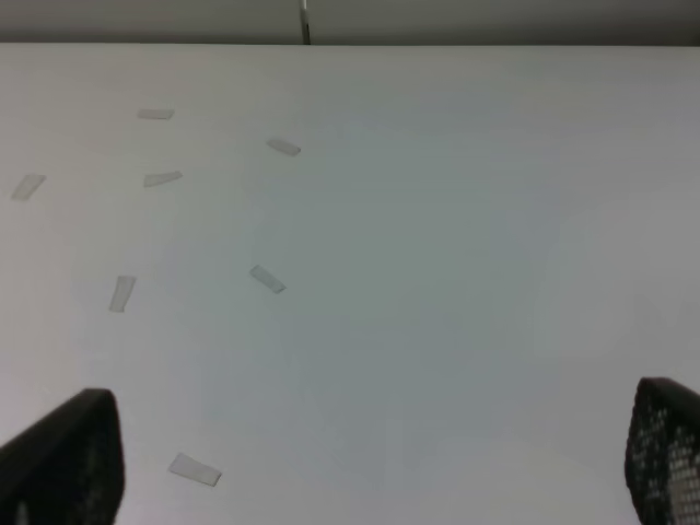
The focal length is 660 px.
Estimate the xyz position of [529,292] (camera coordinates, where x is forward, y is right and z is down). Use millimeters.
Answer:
(434, 120, 17)

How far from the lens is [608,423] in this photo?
36.3cm

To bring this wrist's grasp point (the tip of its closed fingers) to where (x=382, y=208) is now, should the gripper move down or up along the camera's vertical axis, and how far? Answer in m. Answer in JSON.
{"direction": "up", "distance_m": 0.075}

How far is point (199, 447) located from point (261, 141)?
285 millimetres

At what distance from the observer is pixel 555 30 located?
26.13 inches

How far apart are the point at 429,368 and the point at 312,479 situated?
9.6cm

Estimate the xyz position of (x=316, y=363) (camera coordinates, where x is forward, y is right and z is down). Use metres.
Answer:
(0.400, -0.019, 0.059)

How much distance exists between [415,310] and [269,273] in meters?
0.10

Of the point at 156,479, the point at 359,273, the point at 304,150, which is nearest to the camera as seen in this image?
the point at 156,479

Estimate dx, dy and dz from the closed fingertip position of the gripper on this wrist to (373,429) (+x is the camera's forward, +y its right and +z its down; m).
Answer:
(0.249, 0.010, 0.060)

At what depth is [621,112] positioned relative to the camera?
569mm

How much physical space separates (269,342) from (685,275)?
10.84 inches

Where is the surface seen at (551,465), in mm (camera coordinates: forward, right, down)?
(348, 107, 104)

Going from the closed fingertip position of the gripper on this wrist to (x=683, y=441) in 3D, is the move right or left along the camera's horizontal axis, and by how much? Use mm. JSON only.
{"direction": "right", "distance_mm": 46}

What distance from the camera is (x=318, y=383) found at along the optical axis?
39.0 cm

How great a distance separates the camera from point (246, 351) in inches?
16.13

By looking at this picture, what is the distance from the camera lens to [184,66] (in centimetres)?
65.3

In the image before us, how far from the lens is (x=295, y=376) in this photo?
1.292ft

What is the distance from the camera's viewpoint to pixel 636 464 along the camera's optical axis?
0.385ft

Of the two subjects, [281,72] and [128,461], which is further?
[281,72]

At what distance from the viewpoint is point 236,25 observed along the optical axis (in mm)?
677

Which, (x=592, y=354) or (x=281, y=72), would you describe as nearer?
(x=592, y=354)

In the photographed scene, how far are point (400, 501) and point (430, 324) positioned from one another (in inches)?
4.63

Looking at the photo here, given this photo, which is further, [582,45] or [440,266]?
[582,45]

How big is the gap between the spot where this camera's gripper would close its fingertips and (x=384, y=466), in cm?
24.6

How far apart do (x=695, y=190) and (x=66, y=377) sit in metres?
0.46

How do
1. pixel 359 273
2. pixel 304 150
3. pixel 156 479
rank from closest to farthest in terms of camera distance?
pixel 156 479 < pixel 359 273 < pixel 304 150
